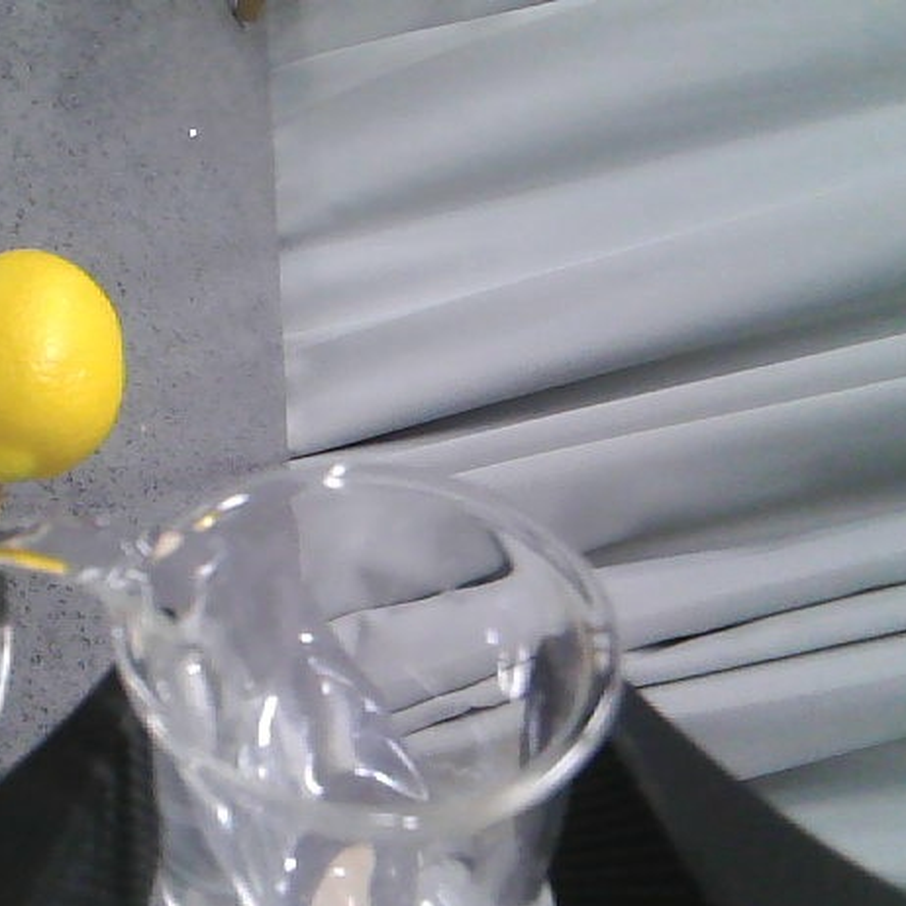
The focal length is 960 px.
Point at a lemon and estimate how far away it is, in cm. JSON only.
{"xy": [22, 342], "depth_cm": 31.1}
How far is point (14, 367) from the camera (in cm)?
30.8
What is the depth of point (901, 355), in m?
0.564
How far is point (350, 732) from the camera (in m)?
0.124
